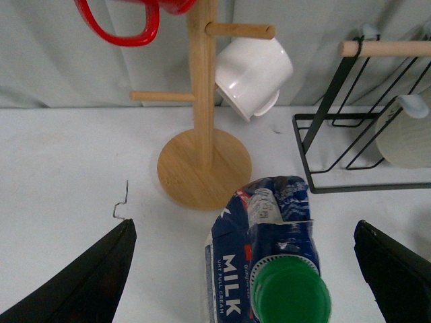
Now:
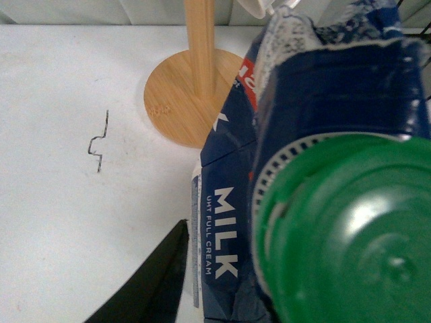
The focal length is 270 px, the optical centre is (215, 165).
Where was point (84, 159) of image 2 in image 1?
[110, 222]
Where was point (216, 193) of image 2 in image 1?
[224, 258]
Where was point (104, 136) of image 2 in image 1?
[125, 202]
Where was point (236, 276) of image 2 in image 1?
[239, 313]
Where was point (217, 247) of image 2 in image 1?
[227, 295]
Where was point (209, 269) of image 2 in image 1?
[222, 309]
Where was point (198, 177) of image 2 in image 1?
[210, 245]
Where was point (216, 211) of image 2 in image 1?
[224, 270]
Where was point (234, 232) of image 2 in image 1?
[237, 284]
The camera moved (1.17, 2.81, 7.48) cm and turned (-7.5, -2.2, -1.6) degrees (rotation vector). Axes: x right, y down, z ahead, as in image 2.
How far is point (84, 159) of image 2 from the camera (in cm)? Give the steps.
Match in image 1: (110, 222)
Lens distortion: small
With the camera's turn undone = (110, 222) rotated by (7.5, 2.2, 1.6) degrees = (123, 183)
Parallax in x = 123 - 84 = 39 px
Pixels from centre = 123 - 215 = -92 px
Depth = (focal length * move right - pixels from centre * move ahead) / parallax = (270 * 1.17 - (-92) * 7.48) / 39 = (315.9 - (-688.16)) / 39 = 1004.06 / 39 = 25.7 cm
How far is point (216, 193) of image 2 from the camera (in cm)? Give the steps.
Match in image 1: (224, 258)
Lens distortion: small
With the camera's turn undone = (224, 258) rotated by (7.5, 2.2, 1.6) degrees = (232, 220)
Parallax in y = 220 - 193 = 27 px
Pixels from centre = 220 - 165 = 55 px
Depth = (focal length * move down - pixels from centre * move ahead) / parallax = (270 * 2.81 - 55 * 7.48) / 27 = (758.7 - 411.4) / 27 = 347.3 / 27 = 12.9 cm
